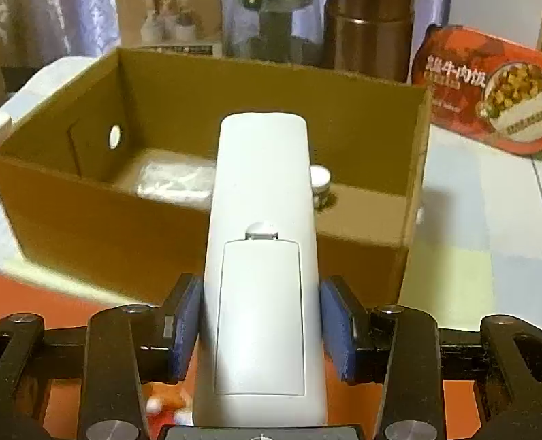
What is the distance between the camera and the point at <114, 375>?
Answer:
7.3cm
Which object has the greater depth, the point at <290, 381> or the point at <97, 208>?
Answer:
The point at <97, 208>
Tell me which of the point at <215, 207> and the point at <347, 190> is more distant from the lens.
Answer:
The point at <347, 190>
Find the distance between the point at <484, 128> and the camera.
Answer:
57.4cm
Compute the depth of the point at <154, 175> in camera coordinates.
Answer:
50.4cm
